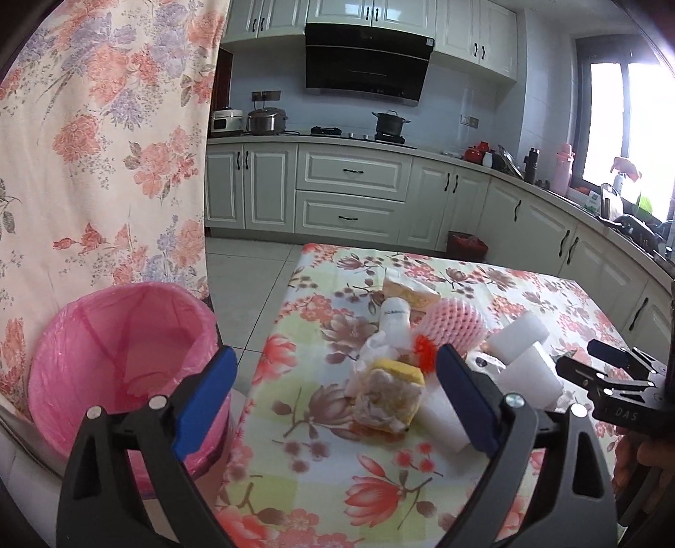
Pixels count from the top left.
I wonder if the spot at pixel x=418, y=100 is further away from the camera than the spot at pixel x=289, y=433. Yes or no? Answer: yes
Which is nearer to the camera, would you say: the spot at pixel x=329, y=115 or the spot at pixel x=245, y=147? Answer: the spot at pixel x=245, y=147
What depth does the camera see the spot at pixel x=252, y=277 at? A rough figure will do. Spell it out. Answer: one hundred fifty-two centimetres
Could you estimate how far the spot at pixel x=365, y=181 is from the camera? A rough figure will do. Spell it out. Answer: one hundred sixty-two centimetres
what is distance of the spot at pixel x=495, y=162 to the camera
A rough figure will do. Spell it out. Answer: one hundred forty-six centimetres
